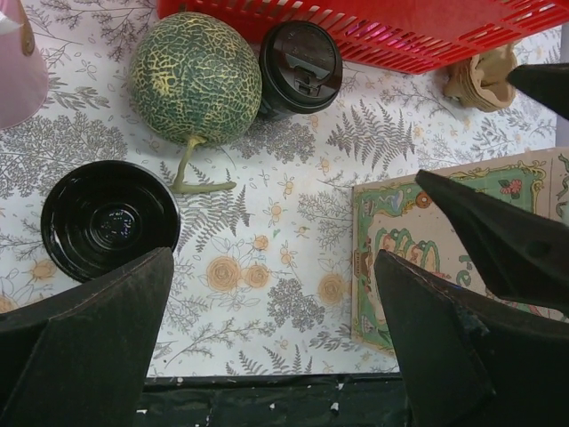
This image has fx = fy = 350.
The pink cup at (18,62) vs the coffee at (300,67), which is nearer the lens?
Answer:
the pink cup
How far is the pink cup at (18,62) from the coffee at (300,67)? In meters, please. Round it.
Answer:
roughly 0.23 m
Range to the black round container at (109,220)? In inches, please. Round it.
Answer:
roughly 13 in
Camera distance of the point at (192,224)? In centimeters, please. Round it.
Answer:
roughly 38 cm
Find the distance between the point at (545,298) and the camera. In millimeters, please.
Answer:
roughly 151 mm
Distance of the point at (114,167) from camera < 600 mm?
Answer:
yes
